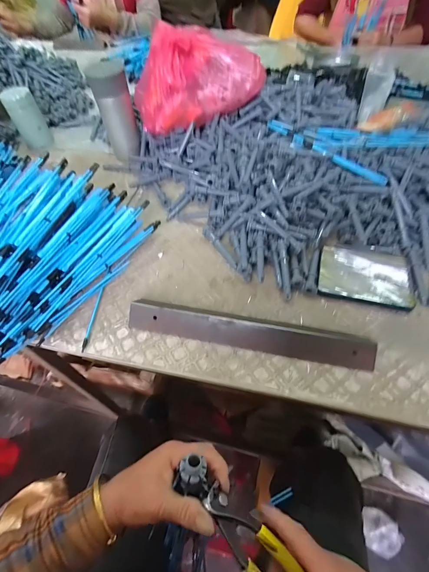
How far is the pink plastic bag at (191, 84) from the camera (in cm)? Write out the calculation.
Edge pixels: (139, 80), (265, 80)
Actual span ≈ 24.8 cm
Span in pixels = 265 - 139 = 126 px
Focal length ≈ 290 px
Depth = focal length × actual span / span in pixels = 290 × 24.8 / 126 = 57.1 cm
